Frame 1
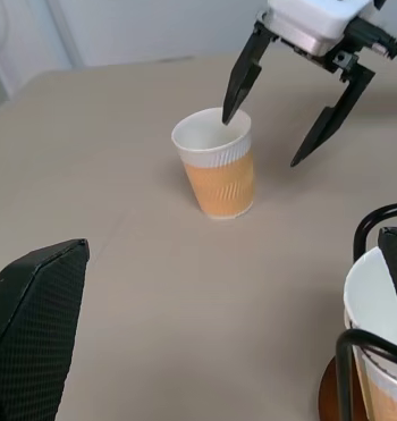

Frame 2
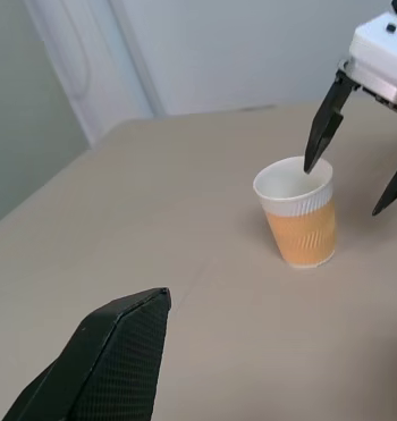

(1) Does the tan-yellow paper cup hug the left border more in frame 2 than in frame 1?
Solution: no
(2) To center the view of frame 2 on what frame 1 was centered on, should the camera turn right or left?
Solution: right
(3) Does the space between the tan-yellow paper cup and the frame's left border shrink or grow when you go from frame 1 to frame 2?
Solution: grow
